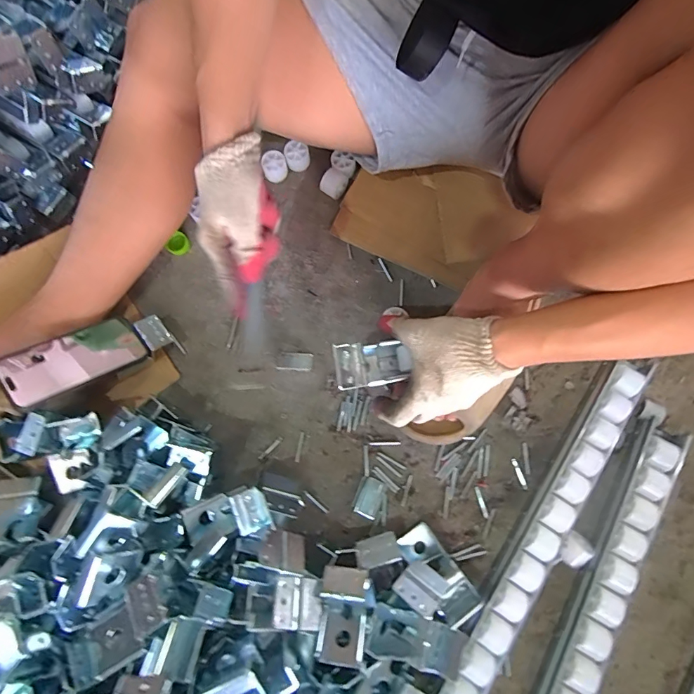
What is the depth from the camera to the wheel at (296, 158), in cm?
60.2
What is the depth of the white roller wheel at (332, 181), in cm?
58.5
